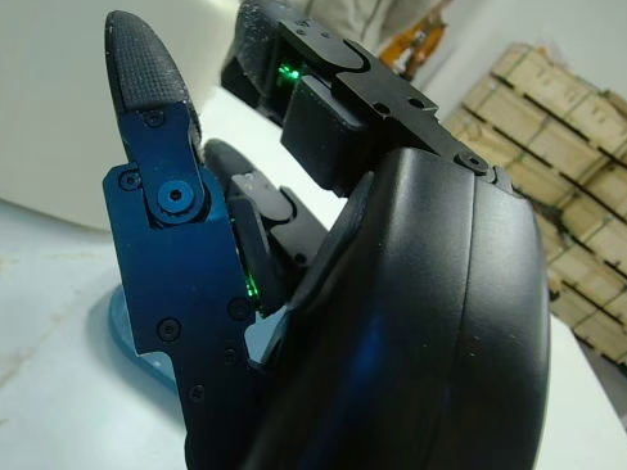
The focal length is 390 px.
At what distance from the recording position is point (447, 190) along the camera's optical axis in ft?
0.229

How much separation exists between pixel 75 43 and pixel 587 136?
308.9 cm

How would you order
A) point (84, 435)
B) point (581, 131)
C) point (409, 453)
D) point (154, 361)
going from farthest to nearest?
point (581, 131)
point (154, 361)
point (84, 435)
point (409, 453)

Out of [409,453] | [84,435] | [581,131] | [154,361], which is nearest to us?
[409,453]

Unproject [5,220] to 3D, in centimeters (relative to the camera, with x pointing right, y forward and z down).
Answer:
(-17.3, 20.0, -0.8)

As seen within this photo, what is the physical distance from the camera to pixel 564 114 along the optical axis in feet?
8.493

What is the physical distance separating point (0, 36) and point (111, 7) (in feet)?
0.170

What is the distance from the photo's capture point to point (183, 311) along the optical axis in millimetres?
68

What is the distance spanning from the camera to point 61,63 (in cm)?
17.1

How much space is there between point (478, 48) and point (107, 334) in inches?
121.27

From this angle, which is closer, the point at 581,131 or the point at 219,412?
the point at 219,412

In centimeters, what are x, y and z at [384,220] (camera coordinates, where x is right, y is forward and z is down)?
(1.1, 6.2, -0.2)

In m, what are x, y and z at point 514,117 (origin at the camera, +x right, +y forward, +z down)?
(1.291, 2.639, -0.760)

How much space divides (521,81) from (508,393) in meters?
2.999

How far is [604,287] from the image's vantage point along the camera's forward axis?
2.696 m

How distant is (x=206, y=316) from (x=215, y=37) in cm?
16.5

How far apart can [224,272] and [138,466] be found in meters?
0.138

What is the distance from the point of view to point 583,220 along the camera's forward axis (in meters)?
2.681

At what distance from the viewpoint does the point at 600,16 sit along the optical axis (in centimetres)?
255.6

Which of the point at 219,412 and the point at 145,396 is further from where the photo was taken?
the point at 145,396

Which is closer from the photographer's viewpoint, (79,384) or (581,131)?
(79,384)

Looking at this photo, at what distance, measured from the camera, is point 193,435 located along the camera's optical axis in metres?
0.067

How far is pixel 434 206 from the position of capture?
0.066 meters
